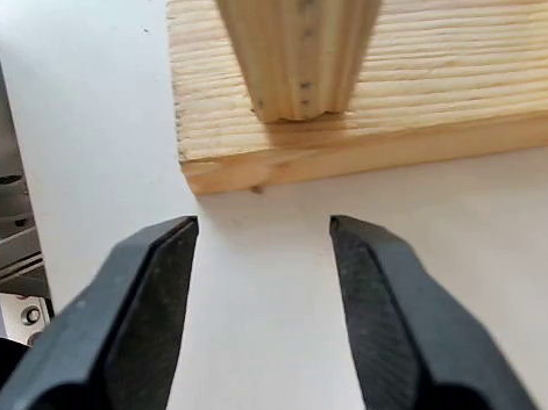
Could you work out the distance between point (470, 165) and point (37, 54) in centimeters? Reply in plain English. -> That's roughly 21.3 centimetres.
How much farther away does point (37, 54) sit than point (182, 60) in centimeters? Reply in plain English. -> The gap is 3.0 centimetres.
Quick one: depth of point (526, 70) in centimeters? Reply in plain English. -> Somewhere near 13.8 centimetres.
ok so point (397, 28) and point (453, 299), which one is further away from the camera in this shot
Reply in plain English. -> It would be point (397, 28).
